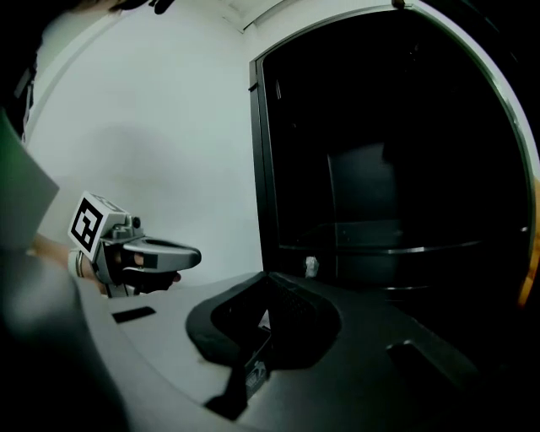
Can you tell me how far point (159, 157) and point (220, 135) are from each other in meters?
0.29

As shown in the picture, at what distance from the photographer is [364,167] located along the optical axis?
0.32 meters

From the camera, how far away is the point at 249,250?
0.58 meters

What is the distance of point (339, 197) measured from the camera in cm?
37.0

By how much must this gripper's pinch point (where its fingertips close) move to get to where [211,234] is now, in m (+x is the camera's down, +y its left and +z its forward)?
(0.034, 0.217, 0.350)

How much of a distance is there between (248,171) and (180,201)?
341 millimetres

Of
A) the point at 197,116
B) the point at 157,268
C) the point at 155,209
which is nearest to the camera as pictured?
the point at 157,268

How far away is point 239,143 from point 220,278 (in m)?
0.62

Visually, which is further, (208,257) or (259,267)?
(259,267)

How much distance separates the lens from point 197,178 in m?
0.43

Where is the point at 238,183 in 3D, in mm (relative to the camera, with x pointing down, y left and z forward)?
(-133, 146, 571)

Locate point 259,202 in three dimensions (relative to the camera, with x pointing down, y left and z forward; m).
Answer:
(-0.013, 0.014, 0.171)

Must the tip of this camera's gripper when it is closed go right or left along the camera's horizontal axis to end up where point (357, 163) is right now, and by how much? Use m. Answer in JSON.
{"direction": "right", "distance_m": 0.274}

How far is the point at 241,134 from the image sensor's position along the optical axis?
23.72 inches

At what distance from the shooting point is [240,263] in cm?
53.9

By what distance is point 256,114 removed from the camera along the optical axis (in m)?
0.17

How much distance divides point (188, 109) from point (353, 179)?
679 mm

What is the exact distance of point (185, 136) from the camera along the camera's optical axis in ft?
1.28

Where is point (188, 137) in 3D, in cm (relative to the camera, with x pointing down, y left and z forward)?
(-28.6, 31.3, 40.1)

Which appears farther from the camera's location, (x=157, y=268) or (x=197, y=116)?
(x=197, y=116)

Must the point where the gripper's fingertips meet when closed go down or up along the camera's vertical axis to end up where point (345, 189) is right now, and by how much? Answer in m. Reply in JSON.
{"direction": "up", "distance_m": 0.124}

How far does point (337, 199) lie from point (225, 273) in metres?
0.50

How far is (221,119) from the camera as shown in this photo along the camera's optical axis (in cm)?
51.2

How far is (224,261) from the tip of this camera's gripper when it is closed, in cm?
44.2

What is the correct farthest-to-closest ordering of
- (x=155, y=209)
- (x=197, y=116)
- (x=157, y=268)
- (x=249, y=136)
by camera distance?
(x=249, y=136), (x=197, y=116), (x=155, y=209), (x=157, y=268)

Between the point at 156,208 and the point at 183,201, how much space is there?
93mm

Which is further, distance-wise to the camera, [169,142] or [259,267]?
[259,267]
